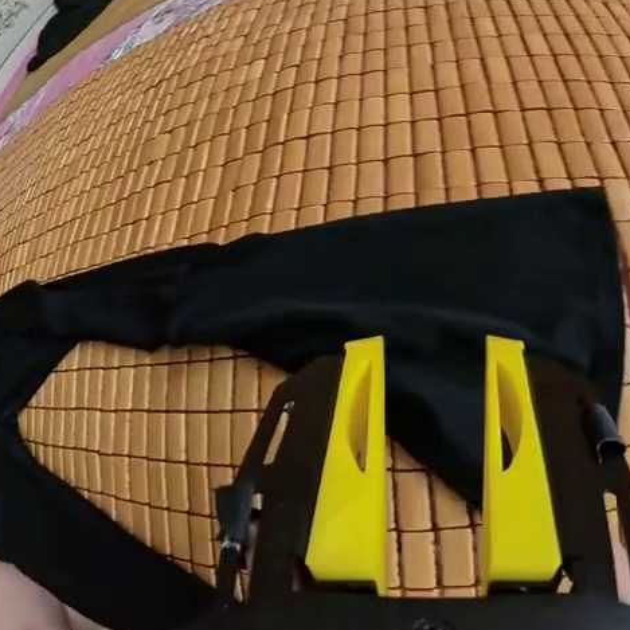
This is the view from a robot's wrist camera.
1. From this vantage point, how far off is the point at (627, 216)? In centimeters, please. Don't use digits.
nineteen centimetres
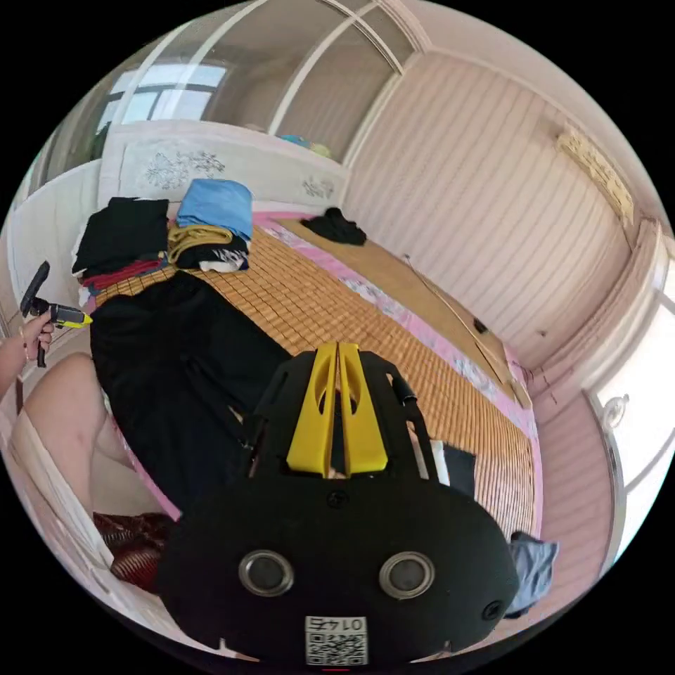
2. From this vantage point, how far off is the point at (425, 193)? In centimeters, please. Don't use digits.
one hundred nineteen centimetres
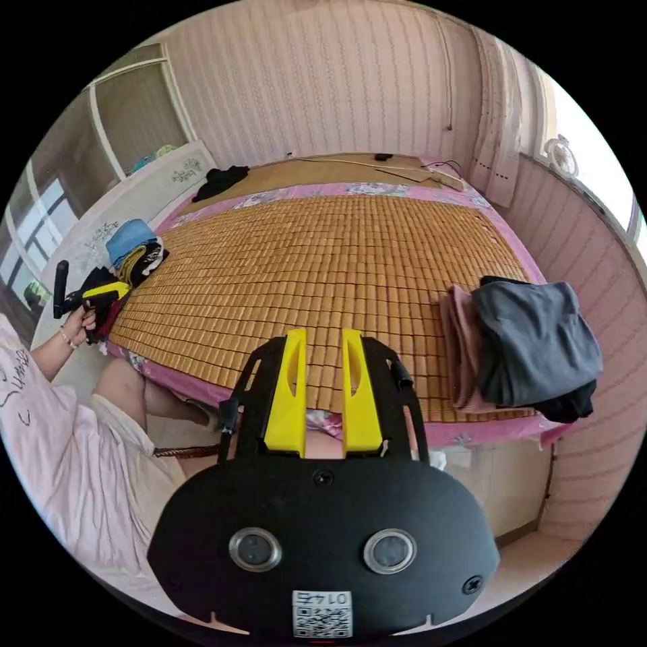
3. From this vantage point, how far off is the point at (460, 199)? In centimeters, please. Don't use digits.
sixty-one centimetres
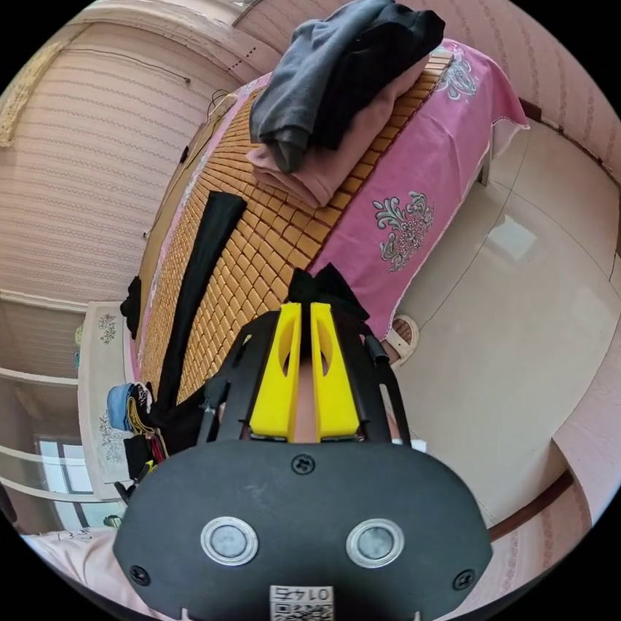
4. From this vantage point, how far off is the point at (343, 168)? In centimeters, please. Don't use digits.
nineteen centimetres
